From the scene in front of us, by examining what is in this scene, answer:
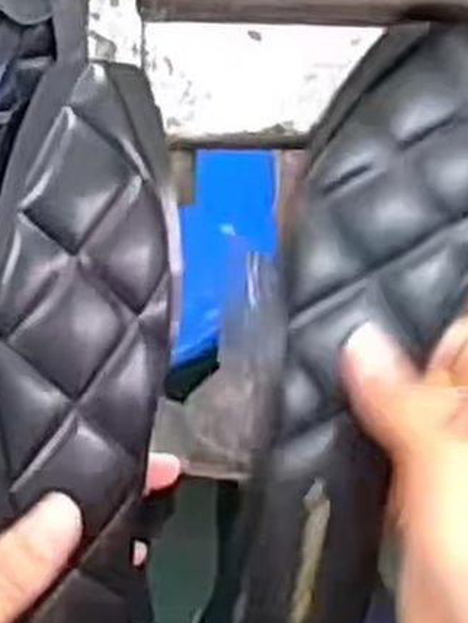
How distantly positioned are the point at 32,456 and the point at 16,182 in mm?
84

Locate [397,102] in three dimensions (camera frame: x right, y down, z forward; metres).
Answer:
(0.061, -0.078, 0.425)

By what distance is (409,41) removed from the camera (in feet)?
1.393

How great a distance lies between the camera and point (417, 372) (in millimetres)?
412

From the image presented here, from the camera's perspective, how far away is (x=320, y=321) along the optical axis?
1.381 ft

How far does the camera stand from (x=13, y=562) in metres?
0.339

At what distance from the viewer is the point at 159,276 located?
1.244 feet

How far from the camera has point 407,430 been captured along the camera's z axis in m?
0.386

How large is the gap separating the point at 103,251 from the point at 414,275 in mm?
123

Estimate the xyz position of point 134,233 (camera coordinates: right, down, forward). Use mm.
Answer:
(-32, -26, 371)

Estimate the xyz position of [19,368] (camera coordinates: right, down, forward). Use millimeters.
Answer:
(-65, 17, 346)

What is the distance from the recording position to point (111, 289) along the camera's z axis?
0.366m

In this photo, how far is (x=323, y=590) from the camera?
1.380ft

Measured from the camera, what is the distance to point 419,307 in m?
0.424
